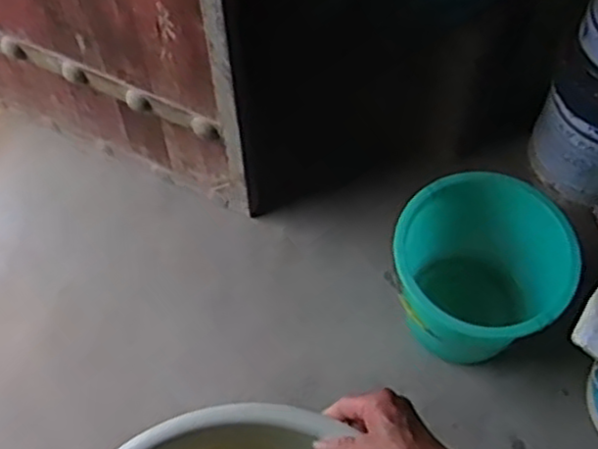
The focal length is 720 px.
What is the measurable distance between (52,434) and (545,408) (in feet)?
3.004

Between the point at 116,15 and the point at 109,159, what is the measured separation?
507mm

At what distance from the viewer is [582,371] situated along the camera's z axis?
130.5 cm

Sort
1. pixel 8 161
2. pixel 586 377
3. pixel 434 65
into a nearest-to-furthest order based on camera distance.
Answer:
pixel 586 377
pixel 434 65
pixel 8 161

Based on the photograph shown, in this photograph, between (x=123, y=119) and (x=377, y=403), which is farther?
(x=123, y=119)

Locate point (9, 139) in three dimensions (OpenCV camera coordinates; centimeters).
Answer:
(-66.5, -19.4, 165.9)

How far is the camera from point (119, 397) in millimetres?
1368

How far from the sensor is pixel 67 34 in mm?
1318

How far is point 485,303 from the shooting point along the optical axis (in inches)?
54.48

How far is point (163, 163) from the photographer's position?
5.105 feet

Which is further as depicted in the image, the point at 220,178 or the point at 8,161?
the point at 8,161

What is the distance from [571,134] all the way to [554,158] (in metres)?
0.086

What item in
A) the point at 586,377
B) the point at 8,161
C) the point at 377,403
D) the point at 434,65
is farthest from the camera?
the point at 8,161

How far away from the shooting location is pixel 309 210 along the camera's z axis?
1.544m

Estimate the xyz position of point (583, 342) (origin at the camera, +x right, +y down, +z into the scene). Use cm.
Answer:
(42.2, 17.5, 106.4)

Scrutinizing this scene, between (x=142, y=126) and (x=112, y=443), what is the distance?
2.038 feet

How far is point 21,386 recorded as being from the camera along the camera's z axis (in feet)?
4.509

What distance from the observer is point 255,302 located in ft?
4.993

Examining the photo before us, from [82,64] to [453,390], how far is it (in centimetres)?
93.4

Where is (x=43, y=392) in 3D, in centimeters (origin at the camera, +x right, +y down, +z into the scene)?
(-48.5, 31.9, 137.2)

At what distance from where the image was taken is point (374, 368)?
138.5 centimetres

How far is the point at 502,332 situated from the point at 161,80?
2.393 feet

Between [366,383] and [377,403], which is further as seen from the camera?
[366,383]
